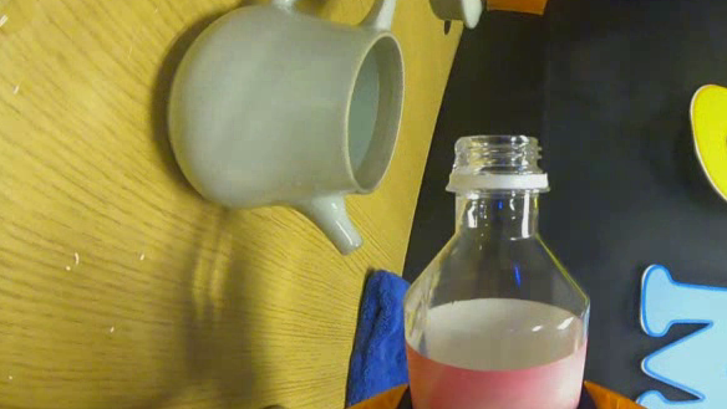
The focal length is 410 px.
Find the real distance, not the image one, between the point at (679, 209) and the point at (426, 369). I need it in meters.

about 0.570 metres

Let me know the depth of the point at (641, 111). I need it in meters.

about 0.537 metres

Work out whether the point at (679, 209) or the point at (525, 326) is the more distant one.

the point at (679, 209)

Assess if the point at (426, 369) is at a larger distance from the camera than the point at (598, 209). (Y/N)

N

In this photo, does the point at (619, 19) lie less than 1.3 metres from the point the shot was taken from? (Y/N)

Y

